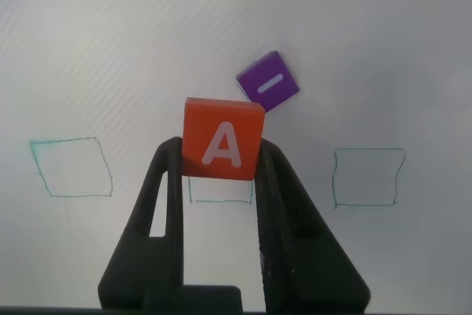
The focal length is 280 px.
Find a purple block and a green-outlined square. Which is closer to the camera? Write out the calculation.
Purple block: at (266, 81), depth ≈ 17.8 cm
Green-outlined square: at (49, 143), depth ≈ 22.0 cm
Compare the depths: 17.8 < 22.0
Answer: purple block
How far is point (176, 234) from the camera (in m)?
0.08
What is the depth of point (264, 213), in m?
0.10
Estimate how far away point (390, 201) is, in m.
0.22
